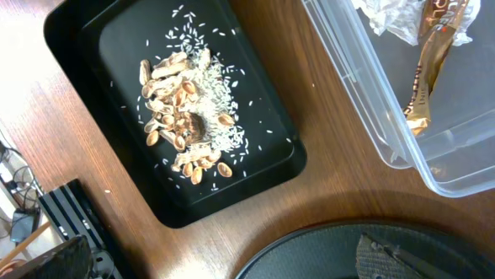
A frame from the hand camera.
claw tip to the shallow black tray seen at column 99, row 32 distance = 313 mm
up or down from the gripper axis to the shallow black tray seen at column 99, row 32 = Up
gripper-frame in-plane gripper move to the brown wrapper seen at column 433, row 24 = Right 179 mm and up 68 mm
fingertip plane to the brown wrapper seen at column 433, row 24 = 187 mm
